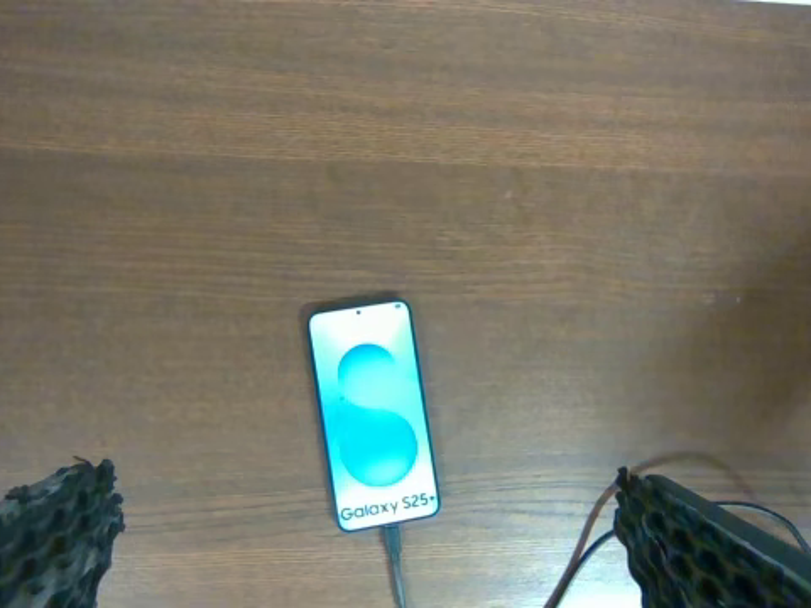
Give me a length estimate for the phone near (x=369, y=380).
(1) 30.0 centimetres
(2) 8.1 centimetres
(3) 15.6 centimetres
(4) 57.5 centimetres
3
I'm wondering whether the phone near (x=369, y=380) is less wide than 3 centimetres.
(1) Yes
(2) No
2
